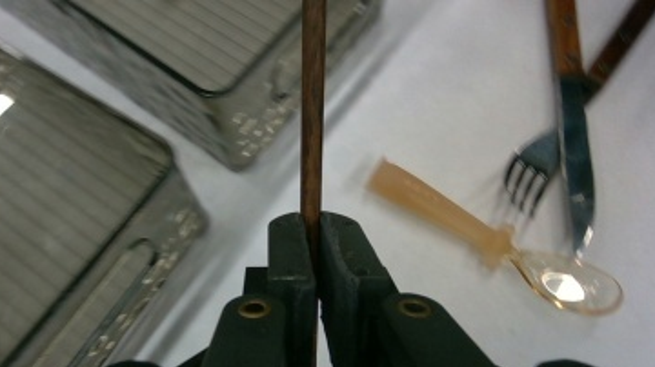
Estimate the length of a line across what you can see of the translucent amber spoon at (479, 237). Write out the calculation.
Physical size ≈ 13.7 cm
Edge pixels: (369, 182), (615, 307)
Apparent size = √((615 - 369)² + (307 - 182)²) = 276 px
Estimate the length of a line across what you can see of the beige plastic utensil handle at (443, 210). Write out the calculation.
Physical size ≈ 8.2 cm
Edge pixels: (377, 167), (510, 253)
Apparent size = √((510 - 377)² + (253 - 167)²) = 158 px
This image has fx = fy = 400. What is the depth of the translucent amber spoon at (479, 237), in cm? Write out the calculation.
Depth = focal length × physical size / apparent size = 400 × 13.7 / 276 = 19.9 cm
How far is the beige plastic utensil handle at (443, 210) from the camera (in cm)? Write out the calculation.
Depth = focal length × physical size / apparent size = 400 × 8.2 / 158 = 20.8 cm
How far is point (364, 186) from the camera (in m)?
0.223
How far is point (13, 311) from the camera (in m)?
0.209
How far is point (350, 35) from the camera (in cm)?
23.2
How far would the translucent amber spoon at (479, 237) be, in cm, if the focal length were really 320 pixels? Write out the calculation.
Depth = focal length × physical size / apparent size = 320 × 13.7 / 276 = 15.9 cm
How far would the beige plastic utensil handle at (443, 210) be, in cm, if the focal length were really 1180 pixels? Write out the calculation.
Depth = focal length × physical size / apparent size = 1180 × 8.2 / 158 = 61.2 cm
